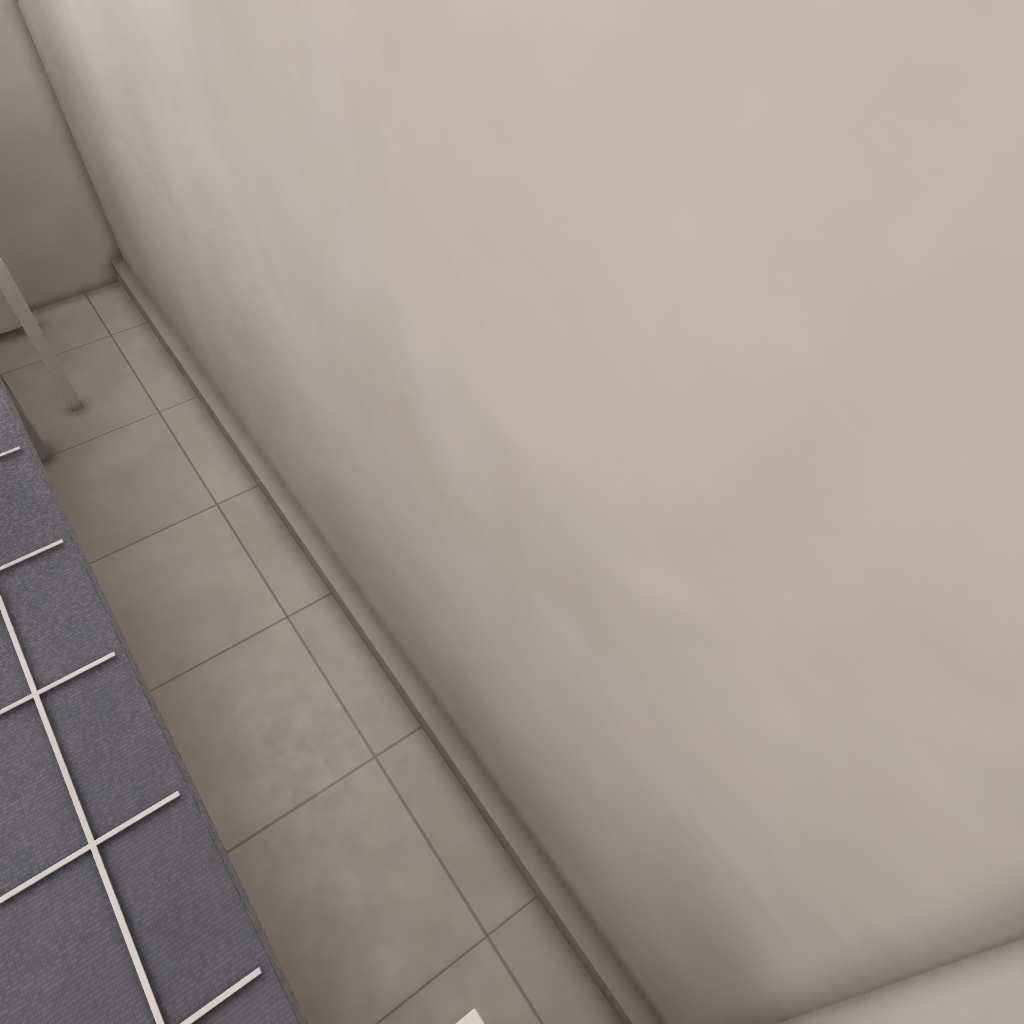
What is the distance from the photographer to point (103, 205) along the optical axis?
231.1 cm

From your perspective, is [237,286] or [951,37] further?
[237,286]

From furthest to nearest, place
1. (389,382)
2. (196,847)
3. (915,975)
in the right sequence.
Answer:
(389,382)
(196,847)
(915,975)

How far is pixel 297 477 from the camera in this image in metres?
1.722

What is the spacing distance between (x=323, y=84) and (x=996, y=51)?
0.607 metres

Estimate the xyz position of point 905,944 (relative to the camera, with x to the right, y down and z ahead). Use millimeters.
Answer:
(286, 314, 567)

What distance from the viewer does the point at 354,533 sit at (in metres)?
1.495

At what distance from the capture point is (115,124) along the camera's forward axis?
1.603 metres

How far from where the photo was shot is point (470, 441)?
2.665ft

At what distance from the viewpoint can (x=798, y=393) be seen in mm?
412

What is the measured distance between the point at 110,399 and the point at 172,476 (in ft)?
1.226

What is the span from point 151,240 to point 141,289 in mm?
557

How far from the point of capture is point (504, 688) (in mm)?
1128

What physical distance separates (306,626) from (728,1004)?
115.0 centimetres

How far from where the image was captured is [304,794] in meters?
1.539

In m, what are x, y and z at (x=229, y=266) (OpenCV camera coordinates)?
(-0.486, -0.423, 1.344)

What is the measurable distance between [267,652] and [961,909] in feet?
4.869

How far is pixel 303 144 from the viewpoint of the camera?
2.688 ft

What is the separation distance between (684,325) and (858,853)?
0.400 meters

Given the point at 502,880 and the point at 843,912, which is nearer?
the point at 843,912

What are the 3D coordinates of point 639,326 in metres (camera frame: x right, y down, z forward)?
(0.081, -0.118, 0.496)

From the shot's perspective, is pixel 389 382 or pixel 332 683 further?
pixel 332 683

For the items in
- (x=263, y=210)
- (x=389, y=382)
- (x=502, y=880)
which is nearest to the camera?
(x=389, y=382)
